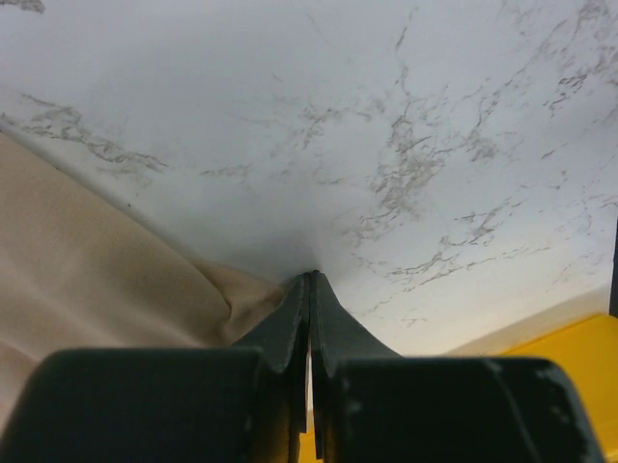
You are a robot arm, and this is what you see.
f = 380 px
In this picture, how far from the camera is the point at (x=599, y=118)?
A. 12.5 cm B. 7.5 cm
A. 12.5 cm
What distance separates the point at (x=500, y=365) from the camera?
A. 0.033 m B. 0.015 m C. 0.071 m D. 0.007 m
A. 0.033 m
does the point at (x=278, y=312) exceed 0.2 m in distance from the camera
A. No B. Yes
A. No
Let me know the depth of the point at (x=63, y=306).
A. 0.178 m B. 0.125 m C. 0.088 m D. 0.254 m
B. 0.125 m
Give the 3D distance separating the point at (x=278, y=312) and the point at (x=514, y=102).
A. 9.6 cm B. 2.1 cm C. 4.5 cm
A. 9.6 cm
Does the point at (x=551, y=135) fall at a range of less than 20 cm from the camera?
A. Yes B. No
A. Yes
